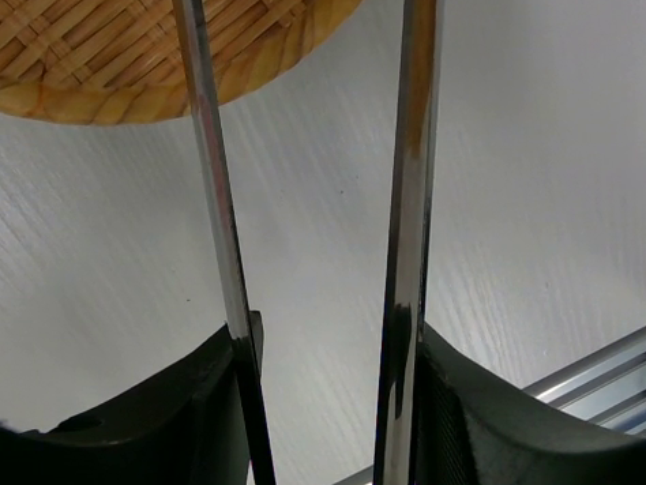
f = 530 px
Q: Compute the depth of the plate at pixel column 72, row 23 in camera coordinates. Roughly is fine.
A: 14 centimeters.
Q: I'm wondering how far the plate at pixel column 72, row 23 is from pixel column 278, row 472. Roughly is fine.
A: 21 centimeters.
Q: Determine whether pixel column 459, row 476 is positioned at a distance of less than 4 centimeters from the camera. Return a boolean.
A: False
